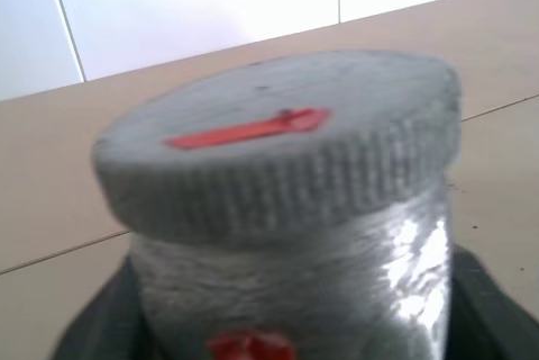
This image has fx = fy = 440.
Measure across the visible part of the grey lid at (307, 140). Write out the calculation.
Real size ≈ 4.9 cm
Edge pixels: (106, 195), (458, 99)
Size in the image = √((458 - 106)² + (195 - 99)²) = 365 px
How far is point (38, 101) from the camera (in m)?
0.519
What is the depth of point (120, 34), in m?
0.557
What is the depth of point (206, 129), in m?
0.061
